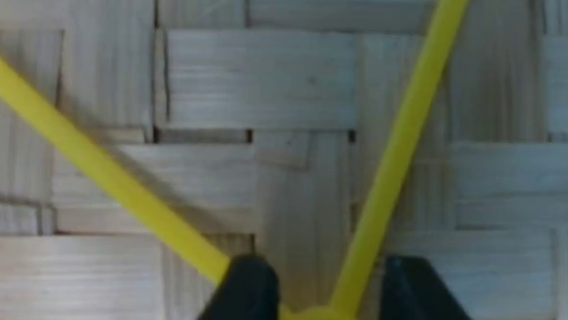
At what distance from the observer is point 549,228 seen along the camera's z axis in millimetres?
125

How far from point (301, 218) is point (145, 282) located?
2.3 centimetres

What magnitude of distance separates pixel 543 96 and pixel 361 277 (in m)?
0.038

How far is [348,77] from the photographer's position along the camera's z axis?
12.8 cm

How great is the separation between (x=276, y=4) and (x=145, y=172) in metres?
0.031

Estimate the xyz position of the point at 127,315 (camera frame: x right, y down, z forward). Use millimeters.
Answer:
(-21, 21, 123)

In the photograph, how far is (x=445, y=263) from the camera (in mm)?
126

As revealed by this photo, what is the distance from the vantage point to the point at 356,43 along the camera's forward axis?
0.129 meters

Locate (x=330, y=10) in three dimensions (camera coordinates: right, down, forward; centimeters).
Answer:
(0.7, -2.2, 12.9)

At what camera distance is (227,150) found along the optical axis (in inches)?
4.96

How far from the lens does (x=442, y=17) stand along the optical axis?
12.8 cm

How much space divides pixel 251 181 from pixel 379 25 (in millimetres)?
30

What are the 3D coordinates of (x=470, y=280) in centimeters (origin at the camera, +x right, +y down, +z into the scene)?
(2.7, 1.7, 12.5)

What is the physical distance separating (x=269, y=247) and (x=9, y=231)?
0.036m

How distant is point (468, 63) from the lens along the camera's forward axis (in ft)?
0.420

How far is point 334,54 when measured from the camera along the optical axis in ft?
0.421

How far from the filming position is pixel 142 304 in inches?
4.82

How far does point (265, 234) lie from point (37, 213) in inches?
1.27
